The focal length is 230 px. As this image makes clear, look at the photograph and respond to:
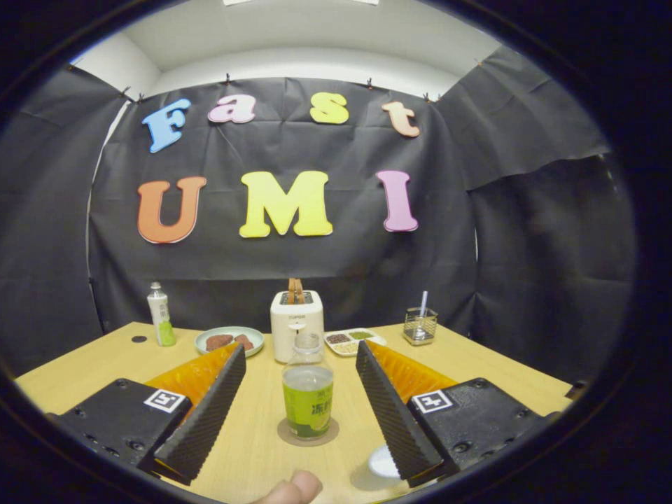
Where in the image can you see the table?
[257, 448]

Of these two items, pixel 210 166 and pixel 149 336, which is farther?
pixel 210 166

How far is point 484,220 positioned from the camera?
87.8cm

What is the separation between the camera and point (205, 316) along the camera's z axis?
26.13 inches

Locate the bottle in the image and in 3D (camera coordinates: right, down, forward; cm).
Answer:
(307, 388), at (-2.5, 17.4, 20.5)

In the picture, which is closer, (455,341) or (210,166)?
(455,341)

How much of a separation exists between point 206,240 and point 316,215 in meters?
0.406

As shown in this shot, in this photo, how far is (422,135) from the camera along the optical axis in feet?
3.077

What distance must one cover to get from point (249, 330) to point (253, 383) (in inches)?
10.88

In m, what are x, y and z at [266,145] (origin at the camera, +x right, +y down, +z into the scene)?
(-0.261, -0.487, 0.772)

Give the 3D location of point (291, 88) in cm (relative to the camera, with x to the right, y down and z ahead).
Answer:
(-17.7, -93.7, 81.1)

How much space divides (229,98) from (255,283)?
3.271 feet

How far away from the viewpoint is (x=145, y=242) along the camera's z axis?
2.025ft

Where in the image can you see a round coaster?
(309, 442)

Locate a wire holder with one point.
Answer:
[419,325]

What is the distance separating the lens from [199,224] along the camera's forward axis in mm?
687

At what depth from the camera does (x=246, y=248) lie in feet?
2.375

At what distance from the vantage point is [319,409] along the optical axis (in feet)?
0.684

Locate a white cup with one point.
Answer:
(383,463)

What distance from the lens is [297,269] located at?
0.760 meters

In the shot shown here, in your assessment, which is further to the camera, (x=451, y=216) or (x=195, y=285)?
(x=451, y=216)

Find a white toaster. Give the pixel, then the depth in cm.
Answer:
(296, 317), 45.4 cm

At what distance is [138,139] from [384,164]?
45.62 inches
